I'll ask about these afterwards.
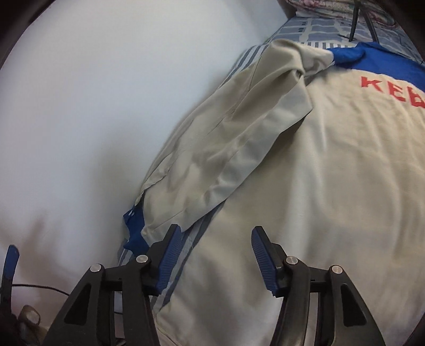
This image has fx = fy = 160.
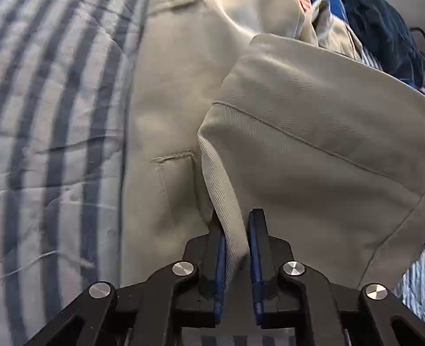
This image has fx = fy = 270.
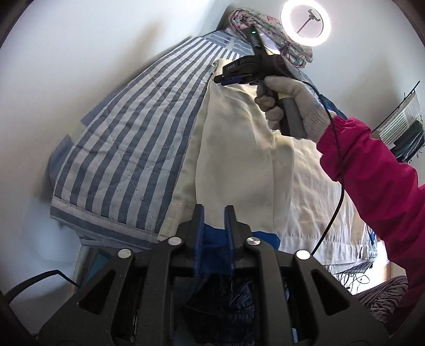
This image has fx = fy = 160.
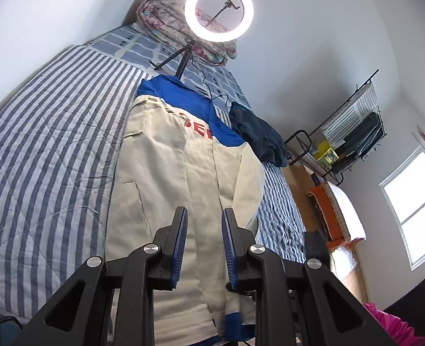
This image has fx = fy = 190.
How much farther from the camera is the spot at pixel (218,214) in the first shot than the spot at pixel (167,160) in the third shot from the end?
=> 0.115 m.
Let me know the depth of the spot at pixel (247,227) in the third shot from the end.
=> Approximately 0.115 m.
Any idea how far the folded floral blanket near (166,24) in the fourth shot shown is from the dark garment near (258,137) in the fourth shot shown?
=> Approximately 0.913 m.
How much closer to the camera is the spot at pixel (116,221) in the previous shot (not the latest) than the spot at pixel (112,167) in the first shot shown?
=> 0.118 m.
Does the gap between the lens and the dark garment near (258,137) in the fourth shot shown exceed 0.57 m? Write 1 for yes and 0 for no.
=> 1
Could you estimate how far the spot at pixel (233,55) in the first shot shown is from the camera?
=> Approximately 0.418 m.
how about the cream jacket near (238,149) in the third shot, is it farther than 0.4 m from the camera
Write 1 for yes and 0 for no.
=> 0
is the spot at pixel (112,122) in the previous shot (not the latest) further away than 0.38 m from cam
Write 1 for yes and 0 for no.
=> 0
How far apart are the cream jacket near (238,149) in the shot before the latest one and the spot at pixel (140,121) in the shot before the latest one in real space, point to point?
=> Approximately 0.155 m.
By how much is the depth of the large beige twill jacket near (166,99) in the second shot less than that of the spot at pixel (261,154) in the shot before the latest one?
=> 0.117 m.
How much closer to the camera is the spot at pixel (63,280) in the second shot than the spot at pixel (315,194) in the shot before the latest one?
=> 0.192 m.
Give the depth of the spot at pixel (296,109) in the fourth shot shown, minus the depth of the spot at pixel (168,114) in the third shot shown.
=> 1.801 m.
